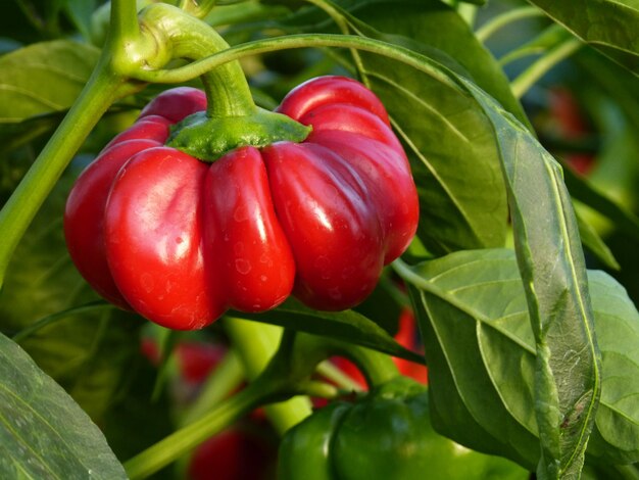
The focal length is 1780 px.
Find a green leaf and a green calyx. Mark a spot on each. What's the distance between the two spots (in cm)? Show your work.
Green leaf: at (445, 157), depth ≈ 48.3 cm
Green calyx: at (233, 133), depth ≈ 41.6 cm
Offset in the image plane ≈ 5.5 cm
Depth offset = 48.3 - 41.6 = 6.7 cm
Total distance = sqrt(offset in the image plane^2 + depth offset^2) = sqrt(5.5^2 + 6.7^2) = 8.7 cm
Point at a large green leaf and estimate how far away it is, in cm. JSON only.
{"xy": [506, 357], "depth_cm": 43.9}
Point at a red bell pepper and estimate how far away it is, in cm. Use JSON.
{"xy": [245, 211], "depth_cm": 39.3}
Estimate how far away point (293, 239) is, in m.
0.398
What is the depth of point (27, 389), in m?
0.366
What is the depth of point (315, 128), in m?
0.430
